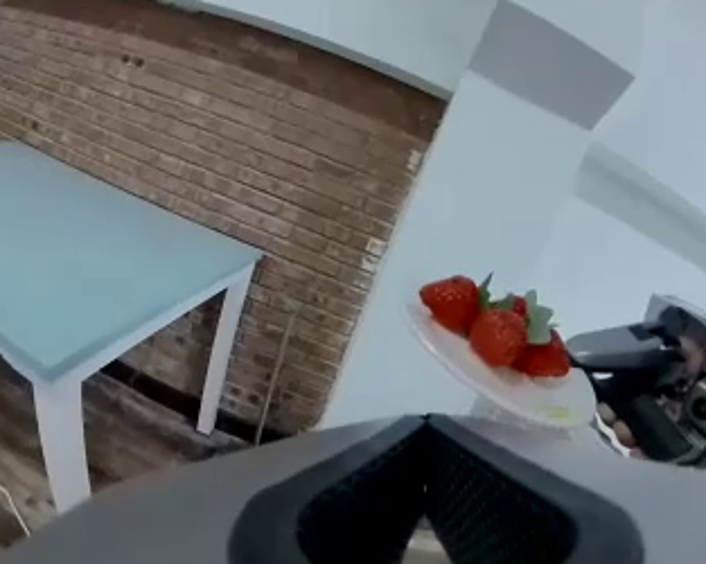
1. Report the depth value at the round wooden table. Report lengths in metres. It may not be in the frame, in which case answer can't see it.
can't see it
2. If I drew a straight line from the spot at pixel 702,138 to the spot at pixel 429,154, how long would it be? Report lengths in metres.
1.030 metres
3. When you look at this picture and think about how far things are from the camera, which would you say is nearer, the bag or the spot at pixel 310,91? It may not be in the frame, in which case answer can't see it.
can't see it
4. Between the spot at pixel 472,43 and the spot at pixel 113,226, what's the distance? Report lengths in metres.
1.087 metres
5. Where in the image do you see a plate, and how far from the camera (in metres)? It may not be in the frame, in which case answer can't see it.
542,400, 0.152 metres
